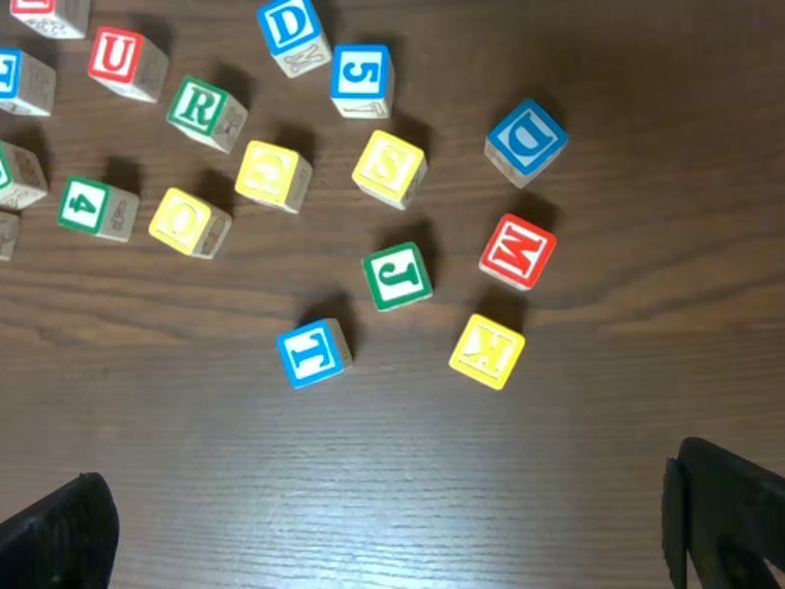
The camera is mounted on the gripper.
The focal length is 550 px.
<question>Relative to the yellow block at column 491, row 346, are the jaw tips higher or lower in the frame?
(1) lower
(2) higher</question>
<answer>(1)</answer>
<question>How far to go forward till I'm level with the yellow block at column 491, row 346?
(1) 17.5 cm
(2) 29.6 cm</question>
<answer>(1)</answer>
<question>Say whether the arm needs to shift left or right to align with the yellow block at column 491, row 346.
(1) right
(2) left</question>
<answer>(1)</answer>
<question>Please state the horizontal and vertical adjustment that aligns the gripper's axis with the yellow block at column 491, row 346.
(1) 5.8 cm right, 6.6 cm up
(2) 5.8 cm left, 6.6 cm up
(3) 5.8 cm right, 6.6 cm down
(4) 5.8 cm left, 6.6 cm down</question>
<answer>(3)</answer>
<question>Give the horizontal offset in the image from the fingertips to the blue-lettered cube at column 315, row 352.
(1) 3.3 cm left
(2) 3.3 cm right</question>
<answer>(1)</answer>
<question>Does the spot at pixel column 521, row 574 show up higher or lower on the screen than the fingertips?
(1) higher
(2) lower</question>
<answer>(2)</answer>
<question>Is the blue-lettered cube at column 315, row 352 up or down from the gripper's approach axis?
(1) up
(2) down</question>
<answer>(2)</answer>
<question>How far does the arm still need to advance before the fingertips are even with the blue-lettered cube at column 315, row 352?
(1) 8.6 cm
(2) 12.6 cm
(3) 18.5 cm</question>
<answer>(3)</answer>
